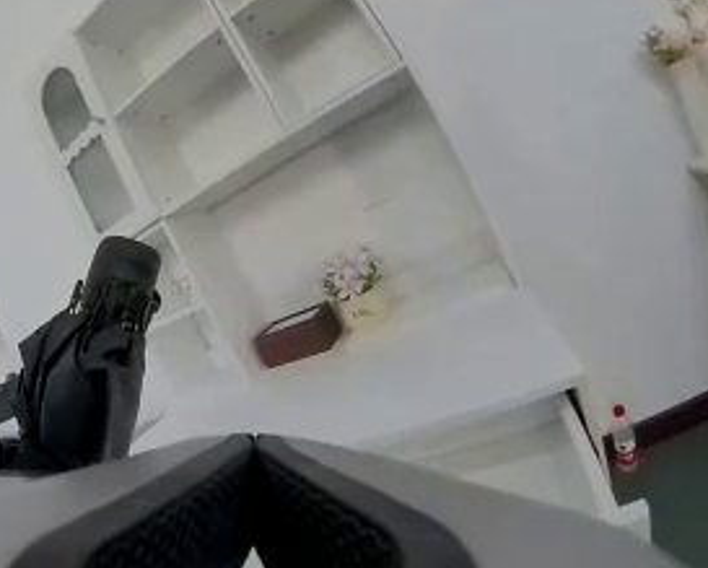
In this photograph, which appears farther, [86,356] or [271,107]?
[271,107]

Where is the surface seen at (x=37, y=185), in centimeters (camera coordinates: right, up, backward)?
(-130.8, 40.3, -126.3)

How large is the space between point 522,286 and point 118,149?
3.429 ft

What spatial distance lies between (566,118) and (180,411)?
1.292 m

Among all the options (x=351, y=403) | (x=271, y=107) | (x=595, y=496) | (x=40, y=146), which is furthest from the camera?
(x=40, y=146)

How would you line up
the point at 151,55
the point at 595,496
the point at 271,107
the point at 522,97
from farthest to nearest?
the point at 151,55, the point at 522,97, the point at 271,107, the point at 595,496

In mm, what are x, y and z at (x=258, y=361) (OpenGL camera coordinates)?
(-264, -223, -1075)

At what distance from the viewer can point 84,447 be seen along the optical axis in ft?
0.485

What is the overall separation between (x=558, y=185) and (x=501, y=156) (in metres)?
0.163

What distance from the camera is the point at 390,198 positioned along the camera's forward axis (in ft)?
3.441

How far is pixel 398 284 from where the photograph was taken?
3.626 ft

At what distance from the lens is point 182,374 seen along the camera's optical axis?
115.6 cm

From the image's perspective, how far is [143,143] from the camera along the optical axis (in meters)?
0.953

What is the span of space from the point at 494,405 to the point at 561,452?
0.136 m

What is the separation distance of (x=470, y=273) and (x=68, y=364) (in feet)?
3.228

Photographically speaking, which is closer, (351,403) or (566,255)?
(351,403)

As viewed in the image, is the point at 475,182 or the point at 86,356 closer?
the point at 86,356

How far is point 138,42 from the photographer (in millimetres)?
1022

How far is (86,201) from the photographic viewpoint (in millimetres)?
979

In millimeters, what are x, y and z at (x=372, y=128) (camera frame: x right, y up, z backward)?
(58, 410, -1005)

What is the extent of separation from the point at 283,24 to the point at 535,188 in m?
0.784

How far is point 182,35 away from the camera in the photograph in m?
1.004

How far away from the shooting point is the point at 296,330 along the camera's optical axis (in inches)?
40.29
